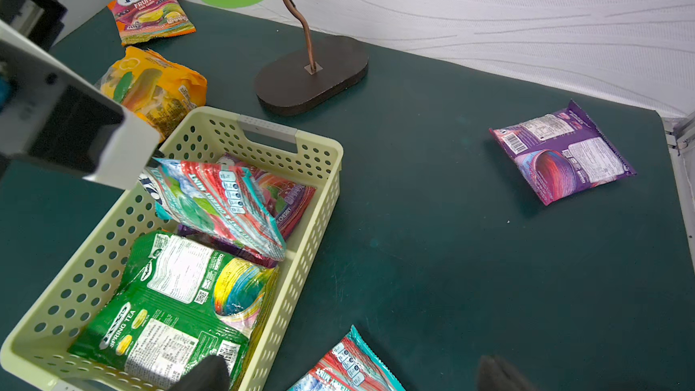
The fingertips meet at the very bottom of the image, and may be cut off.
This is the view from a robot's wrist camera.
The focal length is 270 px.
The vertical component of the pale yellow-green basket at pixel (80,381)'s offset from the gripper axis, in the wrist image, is 12 centimetres down.
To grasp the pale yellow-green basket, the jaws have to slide left.
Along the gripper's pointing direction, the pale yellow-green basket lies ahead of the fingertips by 8 centimetres.
